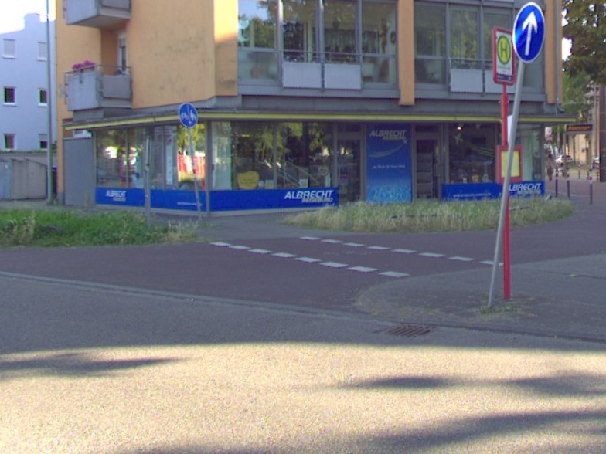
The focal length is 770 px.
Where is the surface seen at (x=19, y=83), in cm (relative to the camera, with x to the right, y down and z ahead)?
(-1676, -848, 4900)

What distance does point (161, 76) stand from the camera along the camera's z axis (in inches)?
921

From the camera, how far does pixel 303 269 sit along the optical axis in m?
12.2

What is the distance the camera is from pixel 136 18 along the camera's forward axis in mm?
24511

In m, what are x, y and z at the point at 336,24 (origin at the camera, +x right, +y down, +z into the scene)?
(0.99, -5.78, 22.40)

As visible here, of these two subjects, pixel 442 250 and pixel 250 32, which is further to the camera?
pixel 250 32

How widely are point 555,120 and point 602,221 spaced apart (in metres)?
6.23

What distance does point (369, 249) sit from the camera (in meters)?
14.3

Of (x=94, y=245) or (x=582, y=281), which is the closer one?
(x=582, y=281)

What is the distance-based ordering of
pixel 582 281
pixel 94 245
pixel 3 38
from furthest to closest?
1. pixel 3 38
2. pixel 94 245
3. pixel 582 281

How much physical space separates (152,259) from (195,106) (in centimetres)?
921

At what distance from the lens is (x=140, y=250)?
49.6 feet

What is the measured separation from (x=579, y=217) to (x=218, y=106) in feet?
31.9

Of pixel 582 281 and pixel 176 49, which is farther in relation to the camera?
pixel 176 49

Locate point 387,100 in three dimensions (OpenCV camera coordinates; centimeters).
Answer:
(241, -349, 2166)

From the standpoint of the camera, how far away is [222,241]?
1610cm

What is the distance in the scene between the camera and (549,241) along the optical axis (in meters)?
14.3

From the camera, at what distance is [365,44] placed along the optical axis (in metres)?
23.1

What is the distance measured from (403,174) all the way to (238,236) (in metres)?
7.88

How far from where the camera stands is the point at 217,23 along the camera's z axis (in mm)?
19905

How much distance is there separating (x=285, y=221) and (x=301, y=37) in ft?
31.2

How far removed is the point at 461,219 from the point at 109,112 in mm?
12364

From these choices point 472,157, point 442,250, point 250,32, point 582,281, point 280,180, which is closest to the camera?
point 582,281
